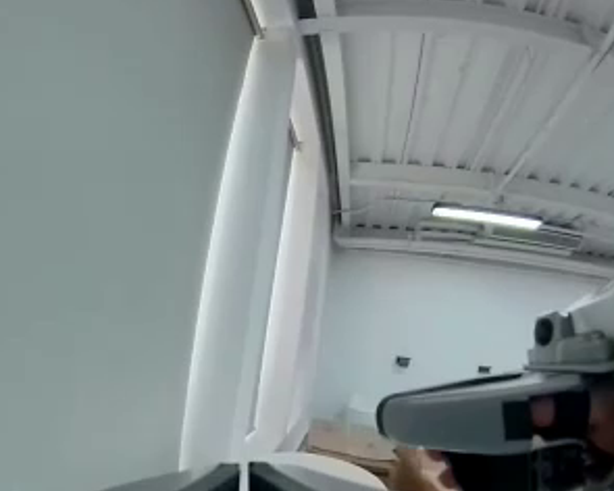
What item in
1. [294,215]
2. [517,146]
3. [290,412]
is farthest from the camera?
[517,146]

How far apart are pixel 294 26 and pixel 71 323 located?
64.90 inches

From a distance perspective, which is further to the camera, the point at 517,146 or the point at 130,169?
the point at 517,146

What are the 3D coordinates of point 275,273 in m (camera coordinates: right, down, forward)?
(-0.203, 0.183, 2.071)

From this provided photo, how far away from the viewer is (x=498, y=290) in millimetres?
4010

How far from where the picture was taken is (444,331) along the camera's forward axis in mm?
3881

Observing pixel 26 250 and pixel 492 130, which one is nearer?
pixel 26 250

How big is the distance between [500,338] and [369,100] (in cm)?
332.8

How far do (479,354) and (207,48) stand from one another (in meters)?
4.256

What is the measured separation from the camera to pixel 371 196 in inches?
146.73

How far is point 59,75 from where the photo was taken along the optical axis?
16.94 inches

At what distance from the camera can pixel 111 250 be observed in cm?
58.8

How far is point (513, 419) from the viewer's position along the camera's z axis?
11.7cm

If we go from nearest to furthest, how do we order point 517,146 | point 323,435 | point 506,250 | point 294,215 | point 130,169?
point 130,169
point 323,435
point 294,215
point 517,146
point 506,250

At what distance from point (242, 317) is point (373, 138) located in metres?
2.290

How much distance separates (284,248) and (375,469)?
1440 mm

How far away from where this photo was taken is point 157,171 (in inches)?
29.81

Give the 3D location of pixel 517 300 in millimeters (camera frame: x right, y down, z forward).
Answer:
(2846, 622, 3944)

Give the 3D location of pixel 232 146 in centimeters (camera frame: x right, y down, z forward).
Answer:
(-29.0, -40.7, 125.3)

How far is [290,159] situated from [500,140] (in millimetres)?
1752

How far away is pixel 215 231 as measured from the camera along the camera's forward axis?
3.726ft

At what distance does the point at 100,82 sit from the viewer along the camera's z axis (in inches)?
21.14

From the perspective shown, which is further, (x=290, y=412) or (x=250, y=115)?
(x=290, y=412)
